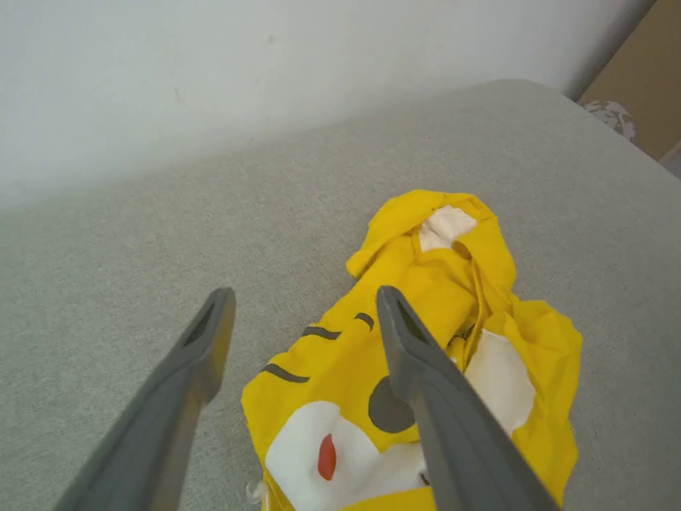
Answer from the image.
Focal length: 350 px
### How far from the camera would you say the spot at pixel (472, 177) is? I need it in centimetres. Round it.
38 centimetres

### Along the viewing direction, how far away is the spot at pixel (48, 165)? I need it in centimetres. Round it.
39 centimetres

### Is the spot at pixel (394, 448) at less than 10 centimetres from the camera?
nope

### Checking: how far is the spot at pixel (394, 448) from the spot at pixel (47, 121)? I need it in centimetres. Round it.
45 centimetres

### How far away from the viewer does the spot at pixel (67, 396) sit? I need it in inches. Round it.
8 inches

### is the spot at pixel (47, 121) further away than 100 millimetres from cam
yep

